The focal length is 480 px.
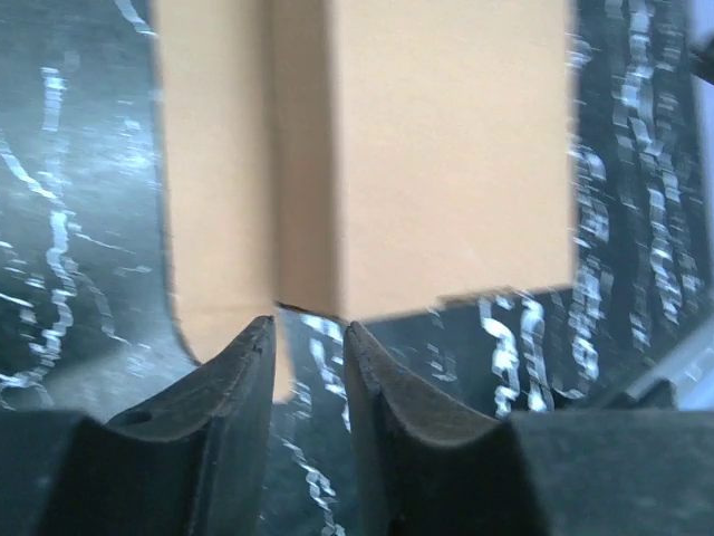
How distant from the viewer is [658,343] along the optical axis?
53.2cm

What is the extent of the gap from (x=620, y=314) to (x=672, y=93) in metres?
0.24

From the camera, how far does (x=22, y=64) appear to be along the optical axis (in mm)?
190

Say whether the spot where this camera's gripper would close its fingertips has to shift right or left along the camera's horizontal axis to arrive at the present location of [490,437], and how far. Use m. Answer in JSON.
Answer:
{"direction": "right", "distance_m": 0.025}

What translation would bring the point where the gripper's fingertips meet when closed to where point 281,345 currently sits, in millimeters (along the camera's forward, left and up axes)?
(121, 27, -24)

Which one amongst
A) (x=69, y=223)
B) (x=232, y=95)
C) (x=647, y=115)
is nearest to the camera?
(x=69, y=223)

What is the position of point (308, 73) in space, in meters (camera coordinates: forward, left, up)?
(0.224, 0.023, 0.091)

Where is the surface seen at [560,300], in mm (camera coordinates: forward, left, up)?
(423, -171, -28)

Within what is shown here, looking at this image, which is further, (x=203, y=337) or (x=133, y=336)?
(x=203, y=337)

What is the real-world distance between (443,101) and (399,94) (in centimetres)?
2.9

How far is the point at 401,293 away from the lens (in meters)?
0.23

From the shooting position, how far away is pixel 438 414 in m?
0.08

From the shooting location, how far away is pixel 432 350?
338 millimetres

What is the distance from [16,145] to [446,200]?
0.20m

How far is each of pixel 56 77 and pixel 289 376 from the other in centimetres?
18.7

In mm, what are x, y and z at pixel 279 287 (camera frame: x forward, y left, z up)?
(265, 43, -11)

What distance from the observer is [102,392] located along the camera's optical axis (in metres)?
0.21

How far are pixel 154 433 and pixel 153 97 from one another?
0.20 metres

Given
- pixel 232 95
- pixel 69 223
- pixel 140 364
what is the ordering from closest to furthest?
1. pixel 69 223
2. pixel 140 364
3. pixel 232 95

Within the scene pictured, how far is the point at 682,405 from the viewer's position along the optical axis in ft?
1.85

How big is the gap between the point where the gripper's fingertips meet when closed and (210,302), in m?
0.11

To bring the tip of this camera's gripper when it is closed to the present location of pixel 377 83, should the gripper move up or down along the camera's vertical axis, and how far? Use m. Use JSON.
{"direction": "up", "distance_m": 0.103}

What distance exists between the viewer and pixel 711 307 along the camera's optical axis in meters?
0.61

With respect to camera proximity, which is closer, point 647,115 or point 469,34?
point 469,34

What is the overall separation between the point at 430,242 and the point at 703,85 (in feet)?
1.65

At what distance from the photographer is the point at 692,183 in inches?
21.97
